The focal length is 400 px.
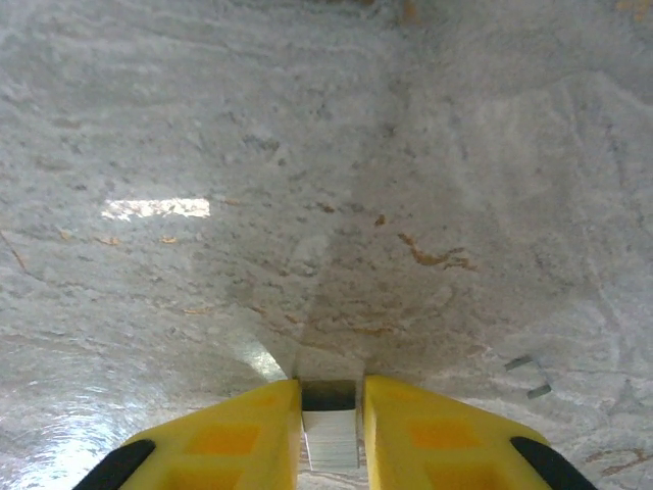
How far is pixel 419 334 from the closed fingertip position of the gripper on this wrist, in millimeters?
27

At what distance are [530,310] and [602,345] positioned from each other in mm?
21

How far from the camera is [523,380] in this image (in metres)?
0.09

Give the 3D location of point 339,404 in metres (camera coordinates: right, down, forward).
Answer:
(0.003, 0.038, 0.095)

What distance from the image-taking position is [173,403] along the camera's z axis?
0.10m

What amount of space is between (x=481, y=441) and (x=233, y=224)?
5.4 cm

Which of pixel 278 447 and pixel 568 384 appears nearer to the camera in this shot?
pixel 278 447

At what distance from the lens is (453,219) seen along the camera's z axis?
0.07m

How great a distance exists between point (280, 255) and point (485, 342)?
0.155 feet

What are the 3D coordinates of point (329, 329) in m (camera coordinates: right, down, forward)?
(0.000, 0.017, 0.082)

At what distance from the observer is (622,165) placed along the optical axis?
62mm

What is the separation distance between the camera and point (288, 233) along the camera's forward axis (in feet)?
0.23

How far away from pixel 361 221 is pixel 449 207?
0.01m

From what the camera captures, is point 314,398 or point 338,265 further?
point 314,398

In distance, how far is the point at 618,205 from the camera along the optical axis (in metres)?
0.07

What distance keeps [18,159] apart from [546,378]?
4.39 inches

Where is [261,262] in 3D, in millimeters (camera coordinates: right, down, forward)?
(-12, 3, 73)

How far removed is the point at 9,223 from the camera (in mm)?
69

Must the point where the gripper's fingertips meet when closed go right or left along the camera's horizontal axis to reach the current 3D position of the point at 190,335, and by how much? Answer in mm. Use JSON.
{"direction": "left", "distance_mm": 30}

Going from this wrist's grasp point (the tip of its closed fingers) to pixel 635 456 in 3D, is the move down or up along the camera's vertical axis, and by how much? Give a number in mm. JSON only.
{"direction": "down", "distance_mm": 22}

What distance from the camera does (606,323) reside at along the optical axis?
80mm

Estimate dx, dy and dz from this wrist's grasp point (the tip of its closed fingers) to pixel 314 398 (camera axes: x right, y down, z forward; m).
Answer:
(-0.004, 0.001, 0.000)

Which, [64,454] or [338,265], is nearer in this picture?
[338,265]

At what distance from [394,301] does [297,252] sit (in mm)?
22

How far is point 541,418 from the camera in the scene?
0.10m
